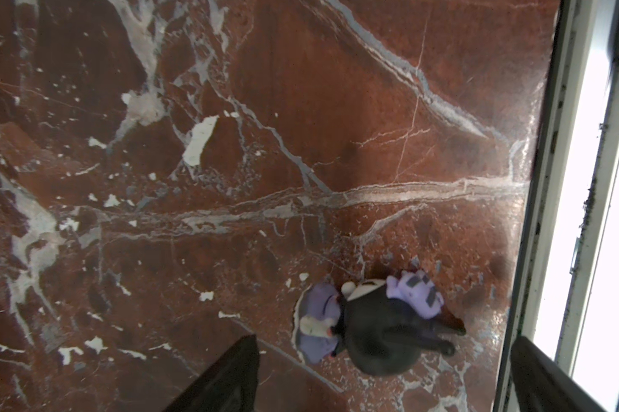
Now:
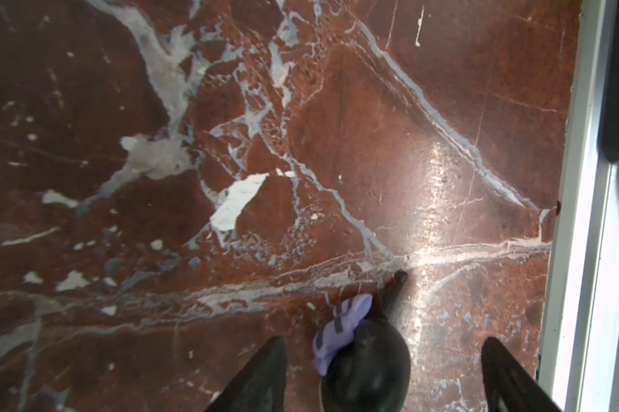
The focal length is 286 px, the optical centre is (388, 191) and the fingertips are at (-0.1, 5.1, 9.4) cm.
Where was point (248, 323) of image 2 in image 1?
[217, 243]
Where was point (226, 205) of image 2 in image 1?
[191, 144]
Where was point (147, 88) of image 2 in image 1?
[130, 52]
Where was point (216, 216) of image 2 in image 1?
[186, 154]
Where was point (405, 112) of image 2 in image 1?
[334, 39]
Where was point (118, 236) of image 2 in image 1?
[130, 169]
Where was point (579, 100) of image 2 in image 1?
out of view
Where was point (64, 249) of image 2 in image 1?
[104, 178]
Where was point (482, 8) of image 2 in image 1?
out of view
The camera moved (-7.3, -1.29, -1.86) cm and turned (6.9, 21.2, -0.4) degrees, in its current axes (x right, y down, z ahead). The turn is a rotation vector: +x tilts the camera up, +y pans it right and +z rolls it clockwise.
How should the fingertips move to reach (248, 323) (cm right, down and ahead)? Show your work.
Same point in image 1: (217, 243)
Lens distortion: small
With the camera's turn undone = (217, 243) rotated by (-6.9, -21.2, 0.4) degrees = (7, 307)
Disparity in x = 7 - 248 = -241 px
Pixels from centre = 7 - 388 = -381 px
Depth = (focal length · move right - pixels from centre · move ahead) / disparity = (286 · (-7.3) - (-381) · (-1.86)) / (-241) = (-2087.8 - 708.66) / (-241) = -2796.46 / (-241) = 11.6 cm
Right of the camera ≈ -5.7 cm
Down from the camera ≈ 5.0 cm
From the fingertips = (right, down, depth) - fingertips = (-5.7, 5.0, 11.6) - (-0.1, 5.1, 9.4) = (-5.6, -0.1, 2.2) cm
Between the fingers? no
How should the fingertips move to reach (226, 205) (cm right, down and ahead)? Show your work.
Same point in image 1: (191, 144)
Lens distortion: small
With the camera's turn undone = (191, 144) rotated by (-6.9, -21.2, 0.4) degrees = (-25, 164)
Disparity in x = -25 - 226 = -251 px
Pixels from centre = -25 - 388 = -413 px
Depth = (focal length · move right - pixels from centre · move ahead) / disparity = (286 · (-7.3) - (-413) · (-1.86)) / (-251) = (-2087.8 - 768.18) / (-251) = -2855.98 / (-251) = 11.4 cm
Right of the camera = (x - centre x) · depth / focal length = (226 - 388) · 11.4 / 286 = -6.5 cm
Down from the camera = (y - centre y) · depth / focal length = (205 - 191) · 11.4 / 286 = 0.6 cm
From the fingertips = (right, down, depth) - fingertips = (-6.5, 0.6, 11.4) - (-0.1, 5.1, 9.4) = (-6.4, -4.5, 2.0) cm
Between the fingers? no
